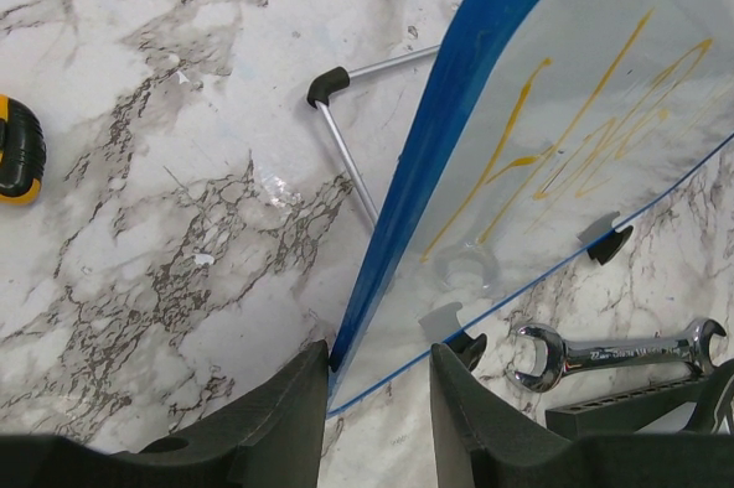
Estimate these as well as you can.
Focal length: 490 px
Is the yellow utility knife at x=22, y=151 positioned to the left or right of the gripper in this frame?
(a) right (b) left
b
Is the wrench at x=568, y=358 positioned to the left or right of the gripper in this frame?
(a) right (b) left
a
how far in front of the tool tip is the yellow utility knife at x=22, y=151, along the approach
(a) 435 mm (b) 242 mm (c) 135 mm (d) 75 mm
d
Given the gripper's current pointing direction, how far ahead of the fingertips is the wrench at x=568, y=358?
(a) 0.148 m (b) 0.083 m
b
